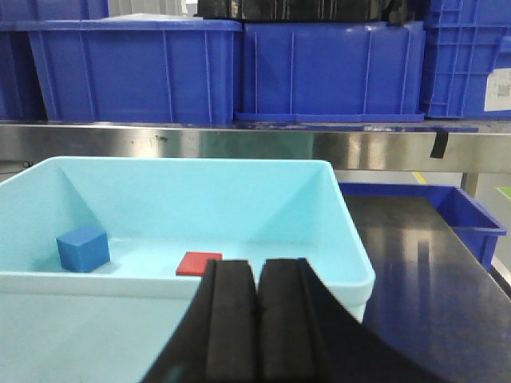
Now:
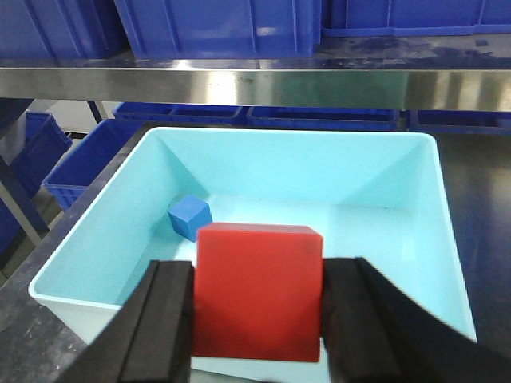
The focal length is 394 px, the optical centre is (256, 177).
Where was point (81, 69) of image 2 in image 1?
out of view
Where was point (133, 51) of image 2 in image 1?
[49, 118]
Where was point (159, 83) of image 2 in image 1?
[70, 140]
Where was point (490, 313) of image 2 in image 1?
[398, 325]
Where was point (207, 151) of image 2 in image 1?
[111, 181]
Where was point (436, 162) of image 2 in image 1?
[332, 175]
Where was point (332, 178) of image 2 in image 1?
[240, 209]
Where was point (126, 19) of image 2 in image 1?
[45, 84]
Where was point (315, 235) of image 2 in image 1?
moved
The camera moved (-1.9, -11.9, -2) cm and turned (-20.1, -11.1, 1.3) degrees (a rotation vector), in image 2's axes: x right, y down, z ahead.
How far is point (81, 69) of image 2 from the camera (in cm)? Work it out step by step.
In image 1: out of view, so can't triangulate
Depth ≈ 63.3 cm
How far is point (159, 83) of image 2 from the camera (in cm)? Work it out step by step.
In image 1: (70, 140)
Lens distortion: small
Without the rotation = (70, 140) rotated by (20.1, 11.1, -1.3) degrees = (142, 1)
Shift in y = 1 − 83 = -82 px
Pixels from centre = 1 − 177 = -176 px
Depth = (focal length × move down − pixels from centre × move ahead) / shift = (394 × (-11.9) − (-176) × (-2)) / (-82) = (-4688.6 − 352) / (-82) = -5040.6 / (-82) = 61.5 cm
